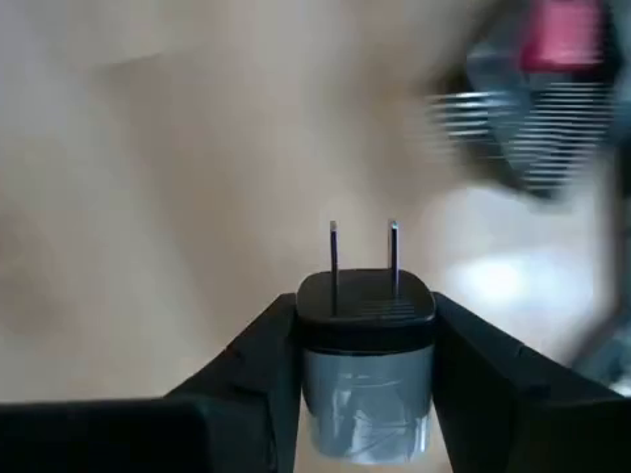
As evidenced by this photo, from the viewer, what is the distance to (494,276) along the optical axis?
345mm

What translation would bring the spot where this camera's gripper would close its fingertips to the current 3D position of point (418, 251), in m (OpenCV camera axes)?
(0.056, -0.008, 0.177)

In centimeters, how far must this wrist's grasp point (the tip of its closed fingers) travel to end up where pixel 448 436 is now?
3.6

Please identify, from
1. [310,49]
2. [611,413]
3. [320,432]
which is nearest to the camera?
[611,413]

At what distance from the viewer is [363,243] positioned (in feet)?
0.840

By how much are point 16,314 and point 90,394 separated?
1.79 inches

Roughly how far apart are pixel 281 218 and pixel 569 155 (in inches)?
8.85

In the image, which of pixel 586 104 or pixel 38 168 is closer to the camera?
pixel 38 168

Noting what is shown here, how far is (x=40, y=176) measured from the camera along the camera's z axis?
160 mm

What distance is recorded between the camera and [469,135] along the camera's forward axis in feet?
0.916

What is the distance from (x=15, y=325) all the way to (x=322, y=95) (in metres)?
0.172

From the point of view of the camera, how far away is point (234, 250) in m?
0.209

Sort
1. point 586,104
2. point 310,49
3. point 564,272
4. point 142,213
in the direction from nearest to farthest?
point 142,213 < point 310,49 < point 586,104 < point 564,272

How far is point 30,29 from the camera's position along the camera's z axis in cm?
15.2

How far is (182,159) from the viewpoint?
0.618 feet

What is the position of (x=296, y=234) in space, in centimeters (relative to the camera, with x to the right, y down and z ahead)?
(-1.0, -0.1, 22.8)

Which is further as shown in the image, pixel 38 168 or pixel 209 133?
pixel 209 133

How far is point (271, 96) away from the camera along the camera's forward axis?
0.682 feet

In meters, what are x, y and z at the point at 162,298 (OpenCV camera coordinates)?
(-0.069, 0.028, 0.193)

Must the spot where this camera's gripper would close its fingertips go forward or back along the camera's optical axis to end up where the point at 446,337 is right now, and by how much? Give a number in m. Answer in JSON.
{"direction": "back", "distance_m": 0.025}

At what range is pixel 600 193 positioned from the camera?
1.390 feet

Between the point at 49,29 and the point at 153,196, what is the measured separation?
70mm

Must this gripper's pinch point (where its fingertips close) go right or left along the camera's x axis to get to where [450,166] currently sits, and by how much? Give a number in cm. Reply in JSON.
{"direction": "right", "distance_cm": 8.0}

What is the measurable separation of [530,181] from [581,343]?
0.276 m

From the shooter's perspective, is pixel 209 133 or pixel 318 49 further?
pixel 318 49

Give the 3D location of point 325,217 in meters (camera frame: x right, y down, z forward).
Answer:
(0.006, -0.011, 0.237)

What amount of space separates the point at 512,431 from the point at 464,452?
0.065ft
